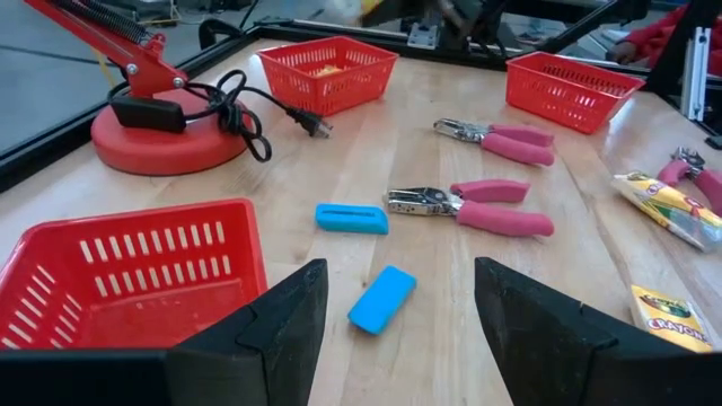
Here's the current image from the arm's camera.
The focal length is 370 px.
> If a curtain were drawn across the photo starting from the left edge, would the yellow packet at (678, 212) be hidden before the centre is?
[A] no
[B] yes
A
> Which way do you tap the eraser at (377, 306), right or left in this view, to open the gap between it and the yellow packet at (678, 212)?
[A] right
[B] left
B
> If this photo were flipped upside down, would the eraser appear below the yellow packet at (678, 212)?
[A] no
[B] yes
A
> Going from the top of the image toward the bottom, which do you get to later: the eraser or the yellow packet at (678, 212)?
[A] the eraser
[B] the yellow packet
A
